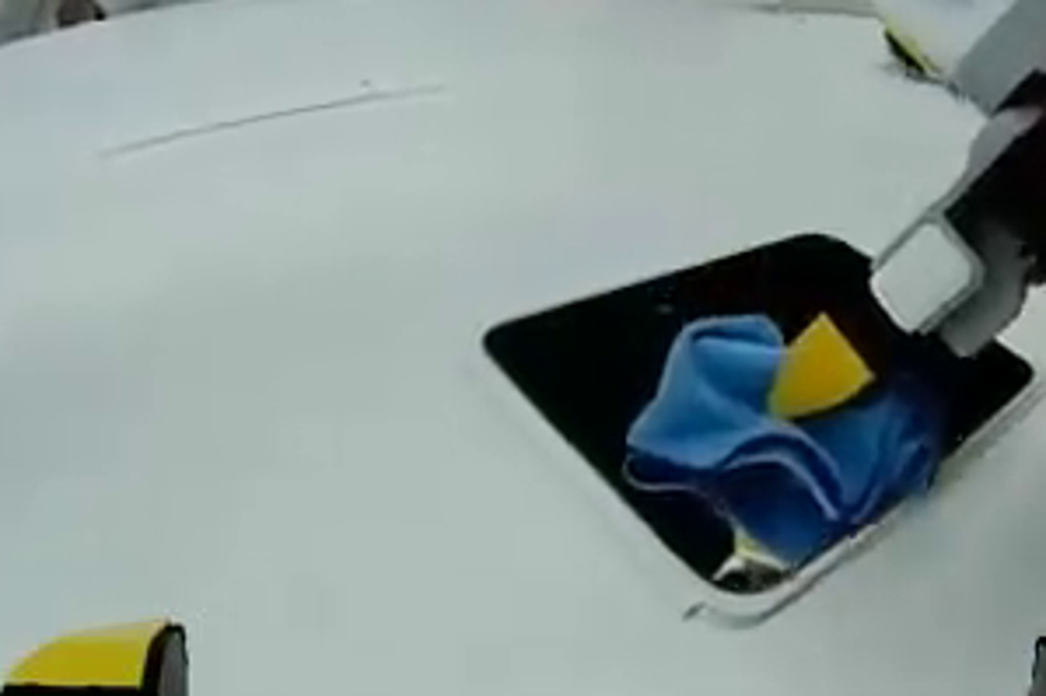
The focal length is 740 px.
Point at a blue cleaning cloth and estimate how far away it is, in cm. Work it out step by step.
Pixel: (806, 480)
Endpoints: (663, 379), (901, 498)
Span in pixels = sqrt((901 - 663)^2 + (498 - 379)^2) = 266 px
True span: about 9.5 cm
Depth = focal length * true span / span in pixels = 740 * 9.5 / 266 = 26.4 cm
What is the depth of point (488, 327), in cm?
33.8
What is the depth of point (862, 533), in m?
0.25
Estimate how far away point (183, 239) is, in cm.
38.5
